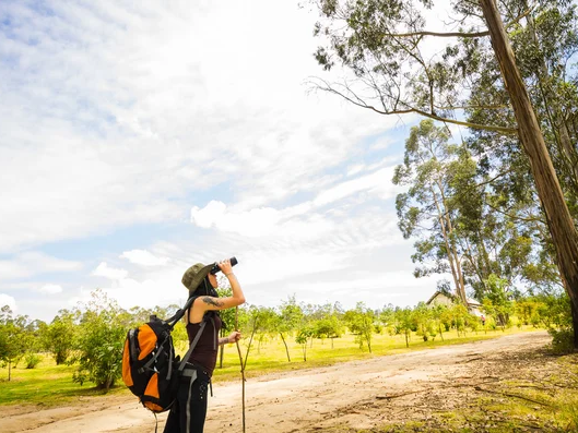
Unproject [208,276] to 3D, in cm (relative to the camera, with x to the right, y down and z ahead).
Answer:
(-59, 44, 270)

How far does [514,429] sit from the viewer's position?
313cm

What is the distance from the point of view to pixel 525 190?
1585 cm

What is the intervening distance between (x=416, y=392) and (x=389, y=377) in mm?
2532

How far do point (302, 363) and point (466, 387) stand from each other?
37.7 feet

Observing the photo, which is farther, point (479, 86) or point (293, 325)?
point (293, 325)

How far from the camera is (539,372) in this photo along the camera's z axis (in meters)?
5.83

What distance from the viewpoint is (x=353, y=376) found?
9.18 m

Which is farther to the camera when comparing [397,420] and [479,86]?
[479,86]

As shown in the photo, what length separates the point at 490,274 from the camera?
32277 millimetres

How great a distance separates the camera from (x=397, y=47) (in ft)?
39.9

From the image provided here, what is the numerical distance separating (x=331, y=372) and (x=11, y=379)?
16.1m

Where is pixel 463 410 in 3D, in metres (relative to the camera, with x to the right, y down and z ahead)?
(1.93, 2.15, 3.96)

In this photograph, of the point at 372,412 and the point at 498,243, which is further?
the point at 498,243

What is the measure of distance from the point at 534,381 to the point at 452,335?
23926 millimetres

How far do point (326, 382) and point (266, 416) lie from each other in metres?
3.66

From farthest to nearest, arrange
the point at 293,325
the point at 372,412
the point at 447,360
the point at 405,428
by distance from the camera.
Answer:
the point at 293,325, the point at 447,360, the point at 372,412, the point at 405,428

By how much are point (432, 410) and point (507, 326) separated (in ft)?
96.6

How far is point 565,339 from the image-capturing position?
332 inches

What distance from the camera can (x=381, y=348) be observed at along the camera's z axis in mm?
20841

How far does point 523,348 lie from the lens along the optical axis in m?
10.9

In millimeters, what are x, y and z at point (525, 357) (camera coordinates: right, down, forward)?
(5559, 3320, 8394)

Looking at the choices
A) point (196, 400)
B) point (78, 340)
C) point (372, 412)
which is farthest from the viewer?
point (78, 340)
